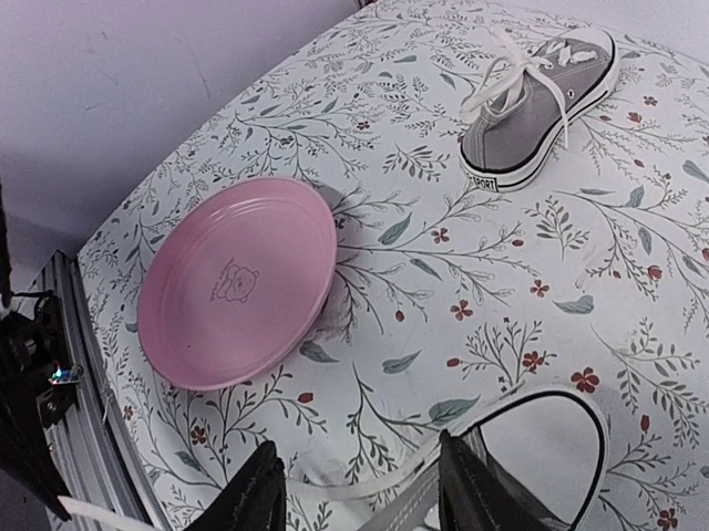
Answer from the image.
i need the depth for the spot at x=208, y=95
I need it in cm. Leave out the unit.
56.1
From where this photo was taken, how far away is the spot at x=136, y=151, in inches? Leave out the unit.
20.7
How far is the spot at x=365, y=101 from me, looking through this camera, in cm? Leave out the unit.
39.9
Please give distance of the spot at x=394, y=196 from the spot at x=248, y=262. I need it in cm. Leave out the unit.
13.7
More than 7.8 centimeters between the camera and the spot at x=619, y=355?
yep
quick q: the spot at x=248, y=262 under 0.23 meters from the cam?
nope
